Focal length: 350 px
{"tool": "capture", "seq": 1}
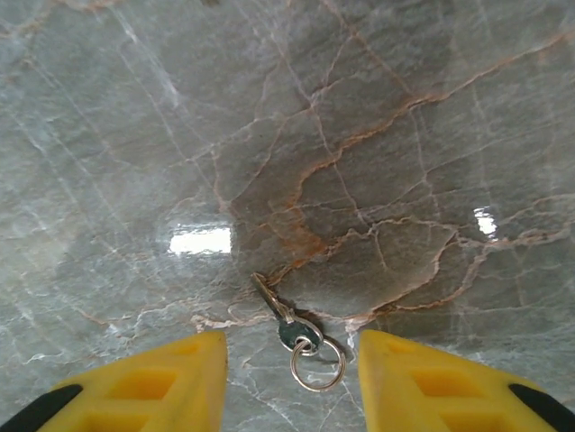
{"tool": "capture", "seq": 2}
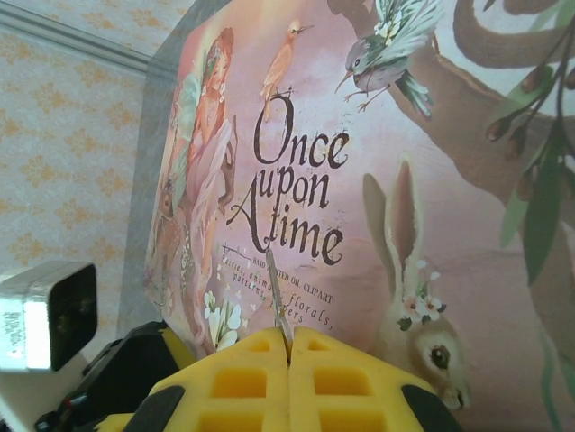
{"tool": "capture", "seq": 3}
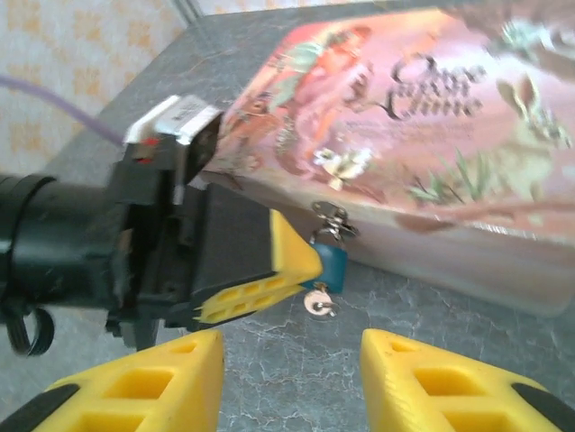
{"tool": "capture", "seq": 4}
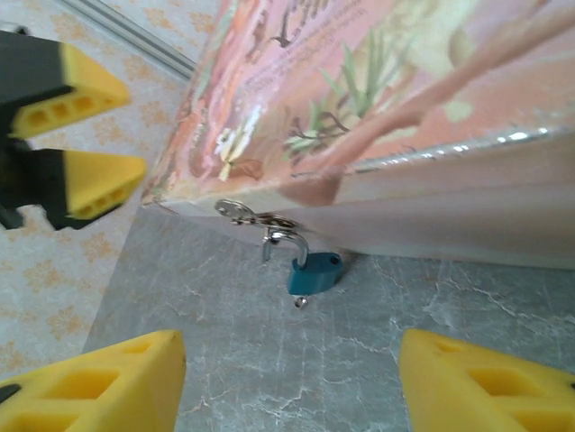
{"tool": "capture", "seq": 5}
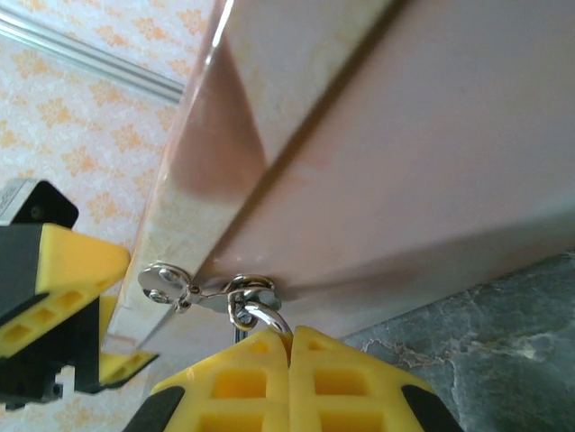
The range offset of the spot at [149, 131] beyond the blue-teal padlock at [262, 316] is 60 centimeters.
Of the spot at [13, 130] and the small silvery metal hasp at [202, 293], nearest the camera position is the small silvery metal hasp at [202, 293].
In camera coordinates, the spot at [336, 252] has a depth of 8 centimeters.
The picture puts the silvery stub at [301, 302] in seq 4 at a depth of 21 centimeters.
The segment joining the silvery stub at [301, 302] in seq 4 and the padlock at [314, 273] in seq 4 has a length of 4 centimeters.
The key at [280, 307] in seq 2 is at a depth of 12 centimeters.
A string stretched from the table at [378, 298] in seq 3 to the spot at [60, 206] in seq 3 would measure 19 centimeters.
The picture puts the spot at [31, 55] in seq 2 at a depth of 65 centimeters.
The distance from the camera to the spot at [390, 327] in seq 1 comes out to 10 centimeters.
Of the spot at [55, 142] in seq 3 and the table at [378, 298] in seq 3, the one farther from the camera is the spot at [55, 142] in seq 3.
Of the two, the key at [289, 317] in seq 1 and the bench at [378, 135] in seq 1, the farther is the key.
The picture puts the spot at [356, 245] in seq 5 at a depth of 8 centimeters.
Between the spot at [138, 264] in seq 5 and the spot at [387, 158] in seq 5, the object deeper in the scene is the spot at [138, 264] in seq 5.
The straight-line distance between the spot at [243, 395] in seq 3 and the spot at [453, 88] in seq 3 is 23 centimeters.
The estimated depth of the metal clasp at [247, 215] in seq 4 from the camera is 14 centimeters.
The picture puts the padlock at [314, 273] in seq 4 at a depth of 17 centimeters.
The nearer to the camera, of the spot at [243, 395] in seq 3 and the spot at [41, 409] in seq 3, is the spot at [41, 409] in seq 3.
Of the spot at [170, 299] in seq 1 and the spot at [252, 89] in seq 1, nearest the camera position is the spot at [252, 89] in seq 1.
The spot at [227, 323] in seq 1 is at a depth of 11 centimeters.
